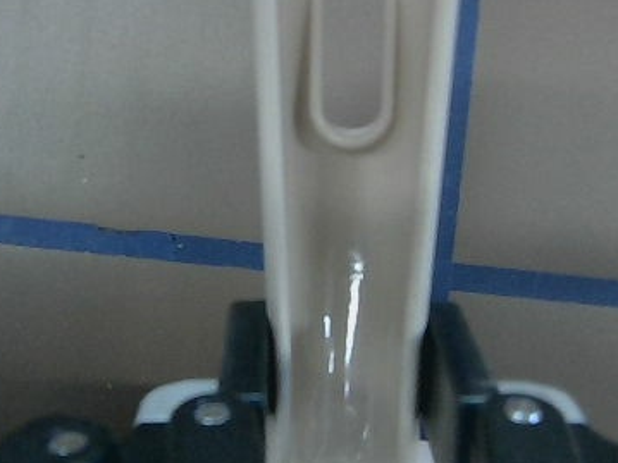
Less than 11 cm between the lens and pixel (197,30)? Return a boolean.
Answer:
False
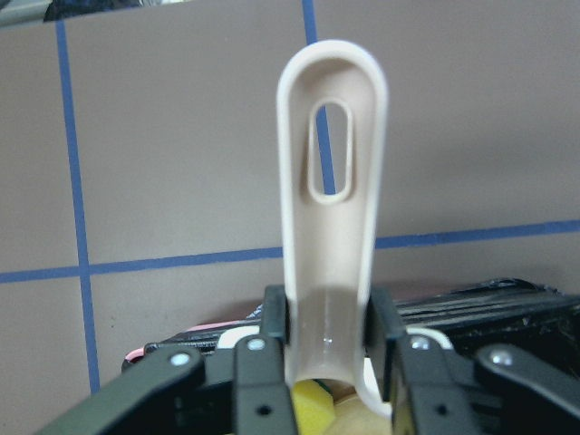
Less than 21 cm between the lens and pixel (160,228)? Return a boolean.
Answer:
False
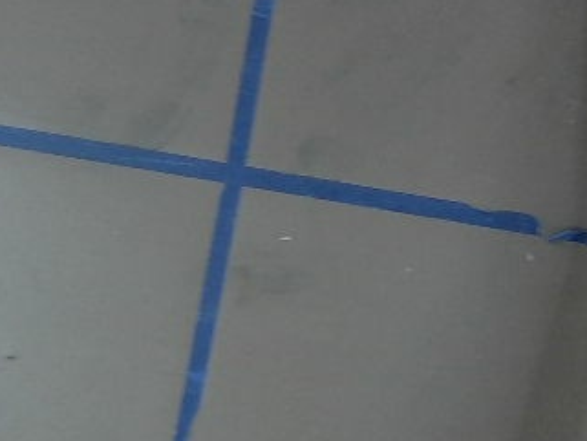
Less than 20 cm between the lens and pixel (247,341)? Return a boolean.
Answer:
False
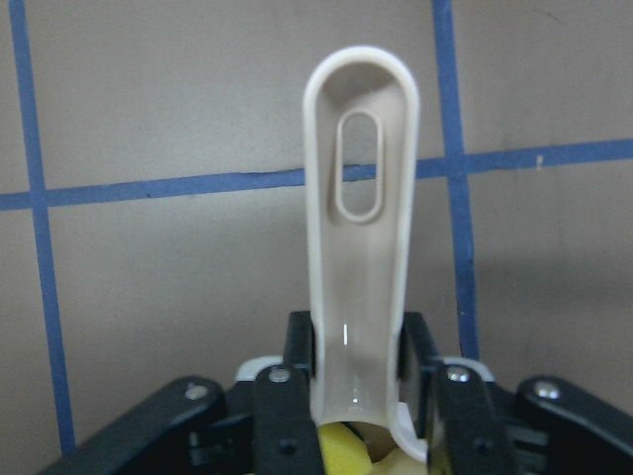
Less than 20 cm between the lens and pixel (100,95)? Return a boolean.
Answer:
False
